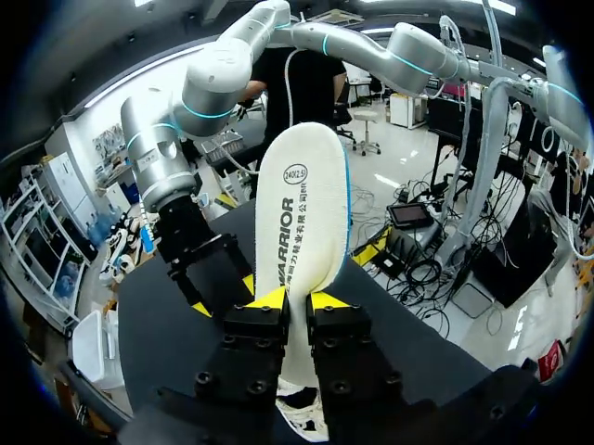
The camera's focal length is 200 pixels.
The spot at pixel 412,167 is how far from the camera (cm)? 208.1 centimeters
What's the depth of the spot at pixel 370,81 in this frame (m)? 4.785 meters
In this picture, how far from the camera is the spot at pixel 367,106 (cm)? 483.2 centimeters
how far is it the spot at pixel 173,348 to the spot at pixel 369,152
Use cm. 280.8 centimeters
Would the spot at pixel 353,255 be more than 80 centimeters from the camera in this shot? yep
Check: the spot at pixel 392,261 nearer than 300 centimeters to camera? yep
